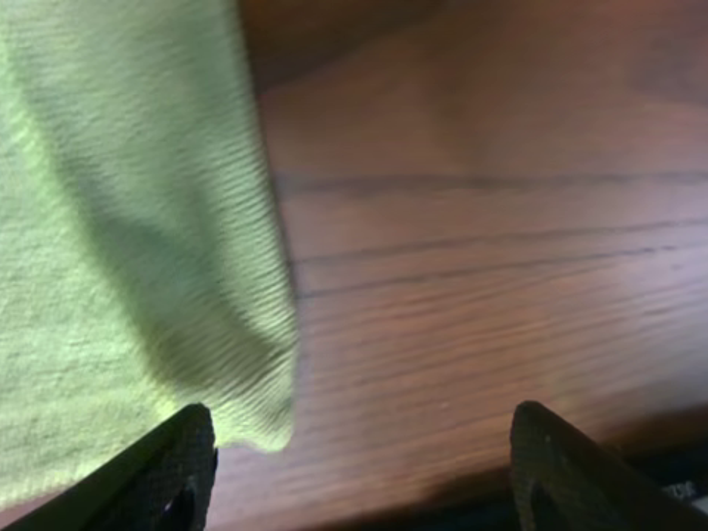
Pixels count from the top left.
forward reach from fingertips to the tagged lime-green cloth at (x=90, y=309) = 4.0cm
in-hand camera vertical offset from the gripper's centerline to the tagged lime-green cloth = Up 0.6cm
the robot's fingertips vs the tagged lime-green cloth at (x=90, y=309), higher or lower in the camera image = Lower
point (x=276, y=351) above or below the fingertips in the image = Above
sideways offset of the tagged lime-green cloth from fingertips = Left 7.3cm
